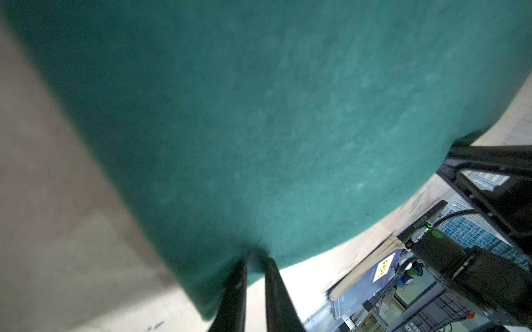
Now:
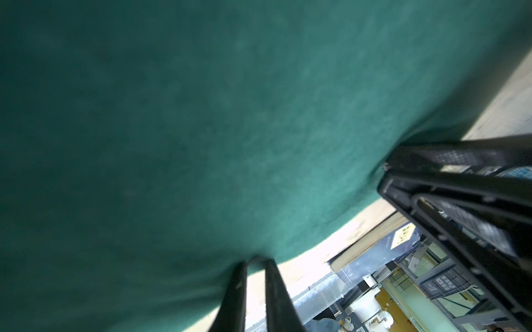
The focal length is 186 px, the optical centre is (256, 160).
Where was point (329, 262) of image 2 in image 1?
[328, 292]
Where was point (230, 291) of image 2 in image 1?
on the gripper
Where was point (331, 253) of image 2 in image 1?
[332, 280]
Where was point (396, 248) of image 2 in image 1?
[376, 281]
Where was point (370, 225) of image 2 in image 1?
[361, 257]
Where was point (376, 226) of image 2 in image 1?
[364, 259]
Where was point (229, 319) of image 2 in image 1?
on the gripper
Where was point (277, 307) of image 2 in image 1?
on the gripper
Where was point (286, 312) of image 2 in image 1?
on the gripper
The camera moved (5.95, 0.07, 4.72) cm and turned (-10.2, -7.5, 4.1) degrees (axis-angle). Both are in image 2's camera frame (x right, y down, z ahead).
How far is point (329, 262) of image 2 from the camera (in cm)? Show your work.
Same point in image 1: (328, 292)
Lens distortion: small, but non-square pixels can throw off triangulation
Depth ≈ 22.7 cm
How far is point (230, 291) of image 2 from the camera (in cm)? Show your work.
Same point in image 1: it moves with the camera, so can't triangulate
Depth ≈ 7.1 cm
